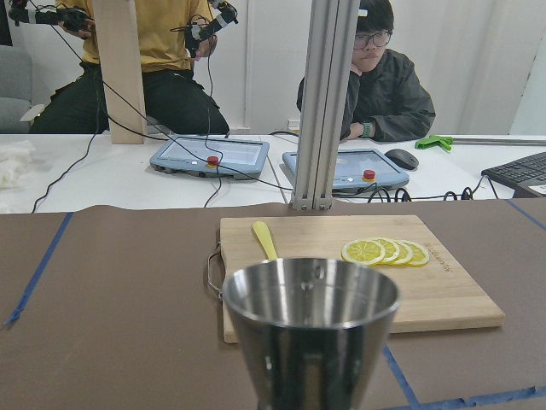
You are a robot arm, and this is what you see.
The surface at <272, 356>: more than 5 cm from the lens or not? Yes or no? Yes
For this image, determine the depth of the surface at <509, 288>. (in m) It's roughly 0.539 m from the lens.
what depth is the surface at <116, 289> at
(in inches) The camera is 19.3 in from the surface at <116, 289>.
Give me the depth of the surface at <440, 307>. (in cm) Maybe 47.0 cm.
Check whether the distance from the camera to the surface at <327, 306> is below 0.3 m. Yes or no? Yes
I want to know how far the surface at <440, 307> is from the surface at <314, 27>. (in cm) I get 39.9 cm.
